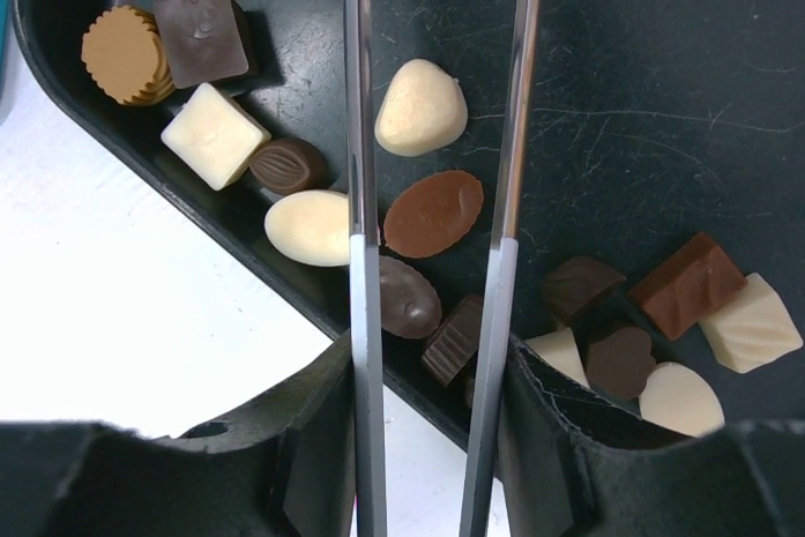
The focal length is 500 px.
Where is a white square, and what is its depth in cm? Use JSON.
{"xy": [214, 135], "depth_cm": 17.0}
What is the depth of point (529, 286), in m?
0.189
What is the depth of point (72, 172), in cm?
19.6
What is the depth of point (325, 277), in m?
0.184
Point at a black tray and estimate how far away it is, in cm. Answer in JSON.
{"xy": [727, 124], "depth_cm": 17.0}
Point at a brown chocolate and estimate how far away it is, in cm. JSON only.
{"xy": [697, 280], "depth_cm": 16.9}
